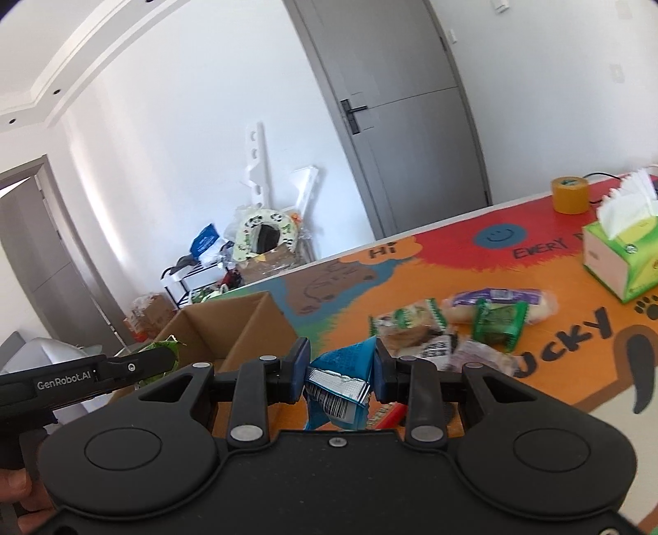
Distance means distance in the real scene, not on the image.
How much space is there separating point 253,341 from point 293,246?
1552mm

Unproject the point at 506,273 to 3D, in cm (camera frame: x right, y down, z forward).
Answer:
(23.0, 0.2, 37.6)

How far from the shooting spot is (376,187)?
193.6 centimetres

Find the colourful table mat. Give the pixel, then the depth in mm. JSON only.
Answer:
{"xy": [555, 272], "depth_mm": 333}

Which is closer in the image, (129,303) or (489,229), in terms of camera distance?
(489,229)

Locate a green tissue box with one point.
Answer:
[621, 259]

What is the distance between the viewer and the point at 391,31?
57.17 inches

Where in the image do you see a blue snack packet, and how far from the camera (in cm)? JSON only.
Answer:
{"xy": [341, 381], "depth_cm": 11.4}

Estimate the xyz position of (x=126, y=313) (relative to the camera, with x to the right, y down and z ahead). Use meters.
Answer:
(-2.019, 0.395, 2.438)

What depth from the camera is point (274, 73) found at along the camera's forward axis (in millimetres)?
1614

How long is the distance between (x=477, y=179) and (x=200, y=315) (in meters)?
1.977

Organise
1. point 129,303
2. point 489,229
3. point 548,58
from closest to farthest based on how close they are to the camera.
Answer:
1. point 489,229
2. point 548,58
3. point 129,303

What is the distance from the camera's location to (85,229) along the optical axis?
81.41 inches

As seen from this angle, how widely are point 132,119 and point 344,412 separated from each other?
2551 mm

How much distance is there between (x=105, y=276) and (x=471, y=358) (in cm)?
302.2

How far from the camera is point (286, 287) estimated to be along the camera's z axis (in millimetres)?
591

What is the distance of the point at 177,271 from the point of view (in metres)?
2.086

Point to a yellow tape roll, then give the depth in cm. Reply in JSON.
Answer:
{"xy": [570, 194], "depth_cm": 41.7}

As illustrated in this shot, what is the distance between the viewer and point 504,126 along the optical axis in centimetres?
128.6

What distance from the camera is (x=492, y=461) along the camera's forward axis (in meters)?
0.045

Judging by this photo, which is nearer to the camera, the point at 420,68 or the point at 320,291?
the point at 320,291
